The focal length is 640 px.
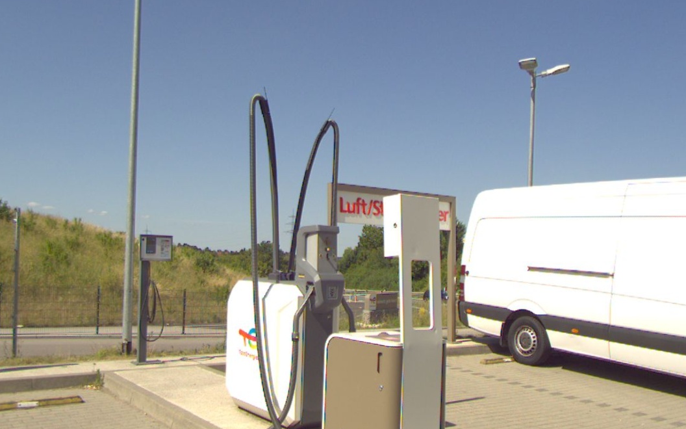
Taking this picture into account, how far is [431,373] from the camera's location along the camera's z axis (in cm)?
814

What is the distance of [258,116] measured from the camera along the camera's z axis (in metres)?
5.10

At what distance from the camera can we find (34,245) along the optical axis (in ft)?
113

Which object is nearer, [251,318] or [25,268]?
[251,318]

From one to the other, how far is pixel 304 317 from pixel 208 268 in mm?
41204

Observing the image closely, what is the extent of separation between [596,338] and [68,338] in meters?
12.4

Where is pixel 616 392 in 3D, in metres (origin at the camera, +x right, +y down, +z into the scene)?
(3.22, 2.03, 7.74)

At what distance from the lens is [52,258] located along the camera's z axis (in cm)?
3214

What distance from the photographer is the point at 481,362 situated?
9193 millimetres

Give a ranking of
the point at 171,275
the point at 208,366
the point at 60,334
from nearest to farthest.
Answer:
the point at 208,366
the point at 60,334
the point at 171,275

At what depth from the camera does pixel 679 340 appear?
7621 millimetres

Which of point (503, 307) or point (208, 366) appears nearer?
point (208, 366)

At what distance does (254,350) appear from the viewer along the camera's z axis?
4815mm

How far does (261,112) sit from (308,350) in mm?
1845

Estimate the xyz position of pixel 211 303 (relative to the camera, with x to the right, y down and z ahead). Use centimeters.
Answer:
(-739, 473, 3505)

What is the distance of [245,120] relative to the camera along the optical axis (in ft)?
16.2

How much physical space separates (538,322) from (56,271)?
2662 centimetres

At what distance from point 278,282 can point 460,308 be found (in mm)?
6436

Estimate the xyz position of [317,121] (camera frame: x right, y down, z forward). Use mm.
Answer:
(-223, -760, 5537)

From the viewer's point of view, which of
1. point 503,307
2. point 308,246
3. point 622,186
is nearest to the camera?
point 308,246

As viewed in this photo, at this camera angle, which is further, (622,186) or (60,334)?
(60,334)

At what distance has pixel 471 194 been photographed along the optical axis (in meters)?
10.9

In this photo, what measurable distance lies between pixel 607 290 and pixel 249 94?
569cm
